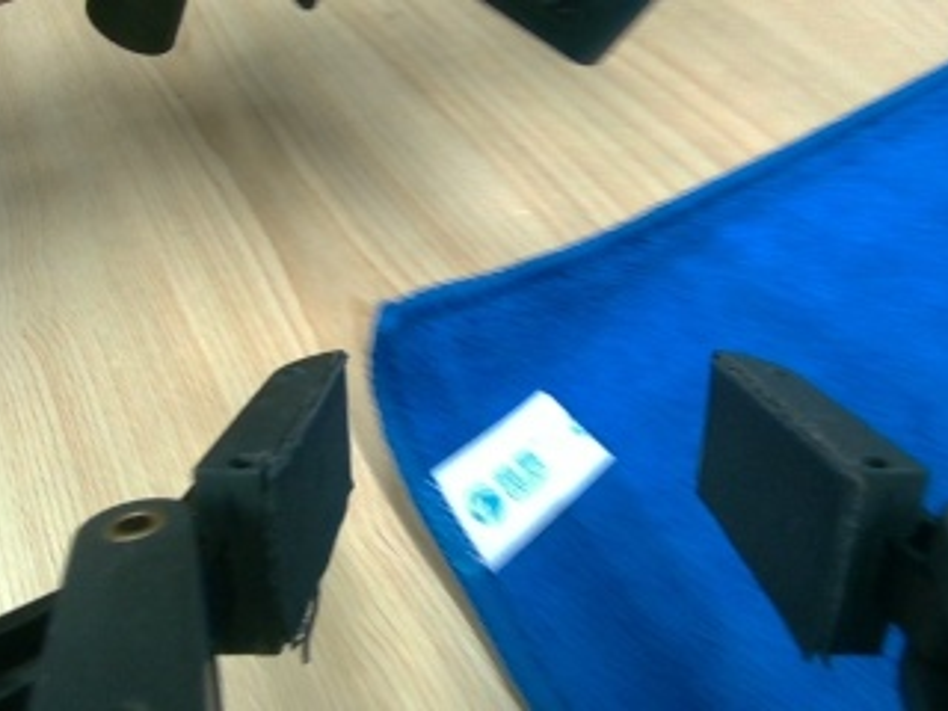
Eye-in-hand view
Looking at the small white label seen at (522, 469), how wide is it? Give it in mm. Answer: 23
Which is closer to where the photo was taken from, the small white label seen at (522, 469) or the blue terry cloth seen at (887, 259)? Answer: small white label
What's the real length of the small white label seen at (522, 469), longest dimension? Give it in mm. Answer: 34
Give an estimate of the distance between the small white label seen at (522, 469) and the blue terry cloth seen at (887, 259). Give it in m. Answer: 0.109
